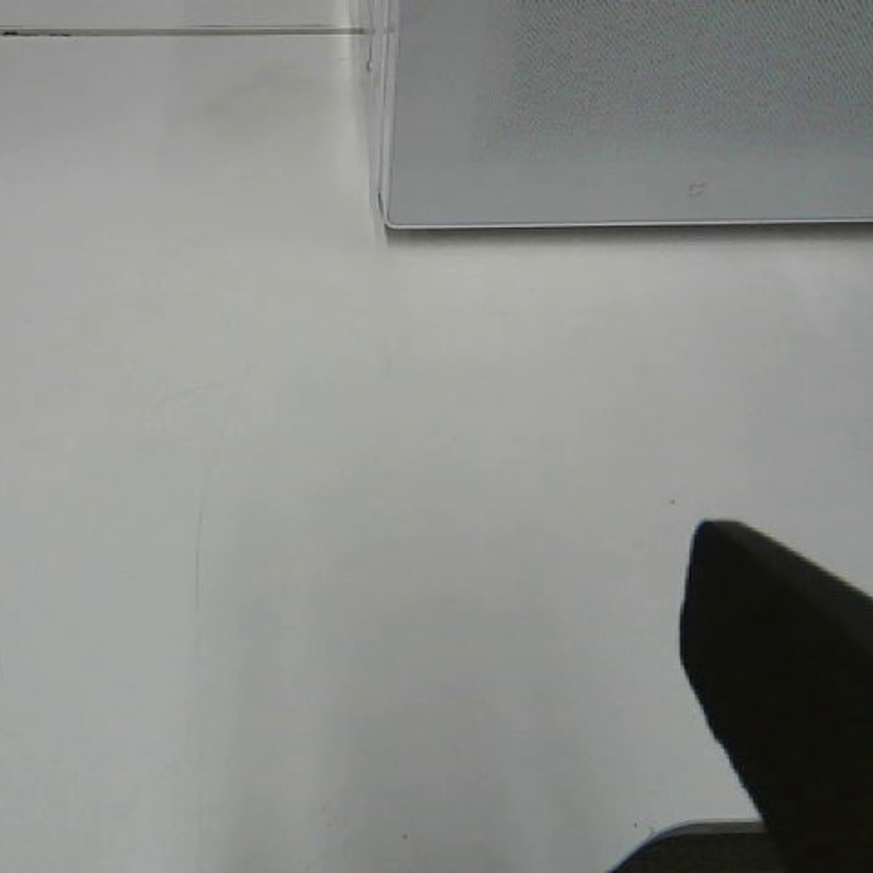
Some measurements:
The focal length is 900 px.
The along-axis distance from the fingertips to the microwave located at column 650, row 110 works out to 0.397 m.
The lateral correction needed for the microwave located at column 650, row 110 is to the right.
